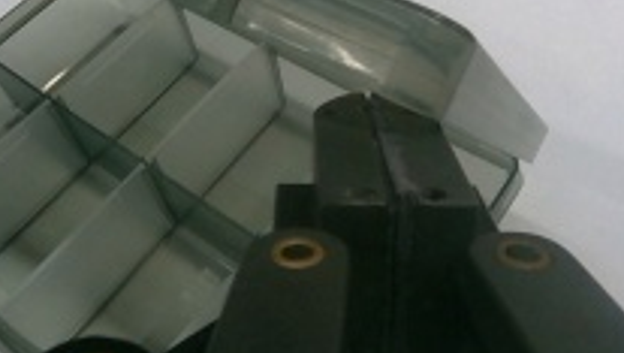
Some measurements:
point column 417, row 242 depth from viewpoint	7.8 centimeters
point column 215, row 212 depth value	19.8 centimeters
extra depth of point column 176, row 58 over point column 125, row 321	4.6 centimeters
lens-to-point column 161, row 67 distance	26.5 centimeters
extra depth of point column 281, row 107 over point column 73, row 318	4.5 centimeters
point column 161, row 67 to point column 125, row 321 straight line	10.1 centimeters
